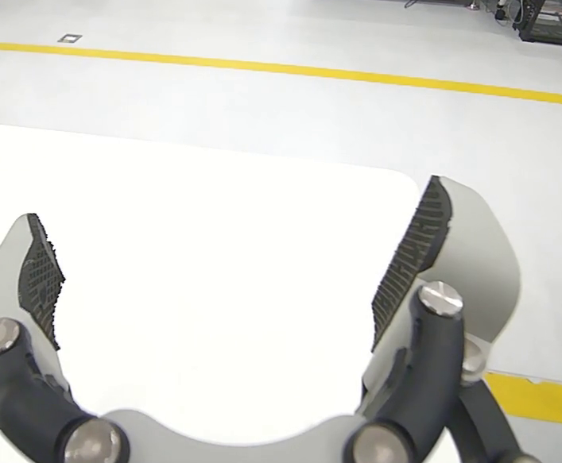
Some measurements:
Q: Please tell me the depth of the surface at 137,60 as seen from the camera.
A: About 1.9m
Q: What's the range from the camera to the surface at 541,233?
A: About 1.3m
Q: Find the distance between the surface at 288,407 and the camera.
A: About 0.3m
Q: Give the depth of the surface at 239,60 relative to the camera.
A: About 2.0m
